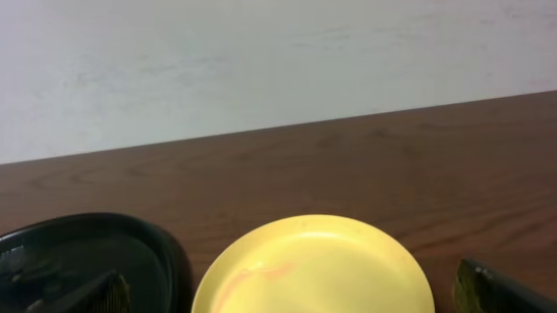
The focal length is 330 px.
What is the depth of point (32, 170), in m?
0.645
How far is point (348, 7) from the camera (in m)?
0.518
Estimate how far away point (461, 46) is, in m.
0.539
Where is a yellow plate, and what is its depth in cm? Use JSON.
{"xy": [315, 291], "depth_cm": 29.0}
